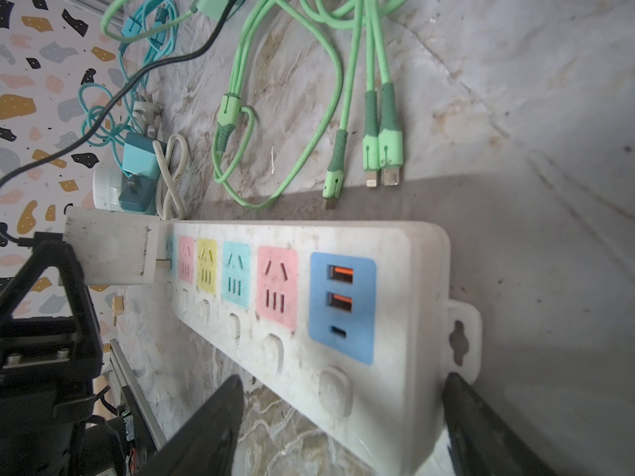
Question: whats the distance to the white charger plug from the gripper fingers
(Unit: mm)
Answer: 215

